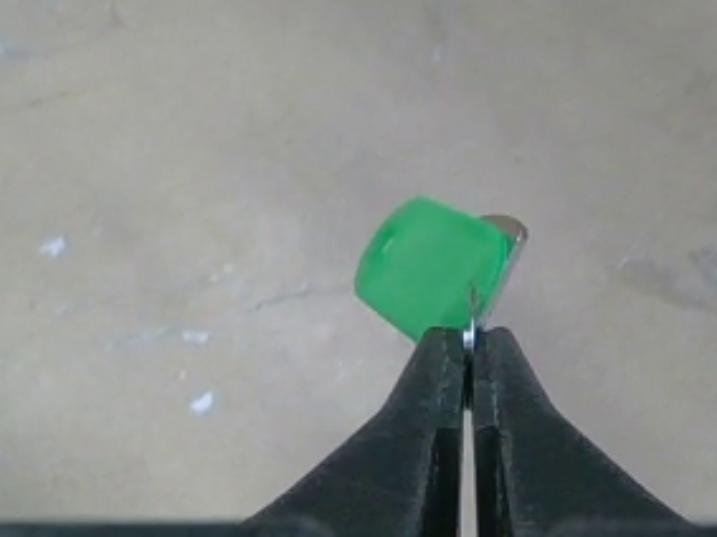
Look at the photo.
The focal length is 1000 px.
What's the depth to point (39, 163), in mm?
Point (39, 163) sits about 338 mm away.
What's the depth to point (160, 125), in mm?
Point (160, 125) sits about 349 mm away.
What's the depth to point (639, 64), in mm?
Point (639, 64) sits about 376 mm away.
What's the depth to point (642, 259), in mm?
Point (642, 259) sits about 333 mm away.
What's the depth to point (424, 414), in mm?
Point (424, 414) sits about 107 mm away.
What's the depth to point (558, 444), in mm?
Point (558, 444) sits about 97 mm away.
